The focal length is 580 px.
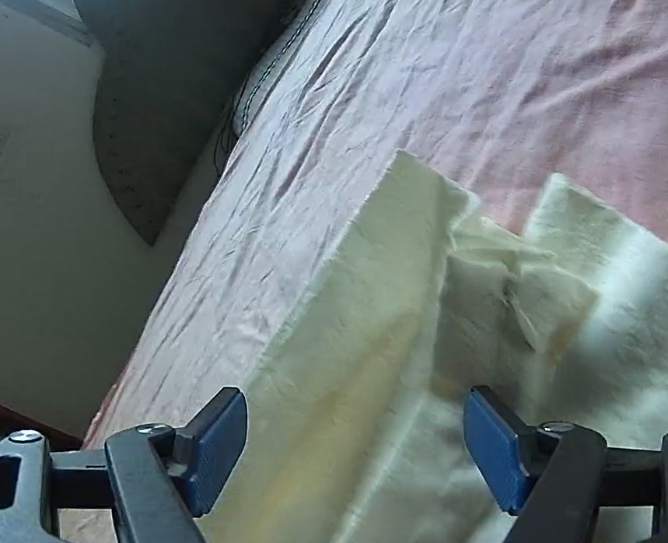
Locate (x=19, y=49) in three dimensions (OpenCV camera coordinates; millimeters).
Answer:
(-809, -563, 1244)

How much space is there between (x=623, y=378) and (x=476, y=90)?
17.5 cm

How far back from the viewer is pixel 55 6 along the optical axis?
1.24 m

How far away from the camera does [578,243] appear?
5.81 inches

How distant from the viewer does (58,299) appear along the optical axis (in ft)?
4.89

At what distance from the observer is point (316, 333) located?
0.584 ft

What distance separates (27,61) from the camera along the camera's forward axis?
1261 millimetres

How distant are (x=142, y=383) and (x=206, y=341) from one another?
0.20 meters

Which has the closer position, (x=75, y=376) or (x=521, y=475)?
(x=521, y=475)

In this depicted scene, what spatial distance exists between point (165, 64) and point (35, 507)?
1423 mm

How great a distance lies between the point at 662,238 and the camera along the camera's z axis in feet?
0.45

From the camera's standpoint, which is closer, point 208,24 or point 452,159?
point 452,159

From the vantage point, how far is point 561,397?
0.13 m

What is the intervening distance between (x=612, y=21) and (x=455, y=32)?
13.2 centimetres

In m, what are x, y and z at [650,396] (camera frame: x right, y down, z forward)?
(0.075, 0.030, 0.120)

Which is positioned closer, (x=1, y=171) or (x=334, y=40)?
(x=334, y=40)

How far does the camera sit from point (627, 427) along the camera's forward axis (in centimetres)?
12.2
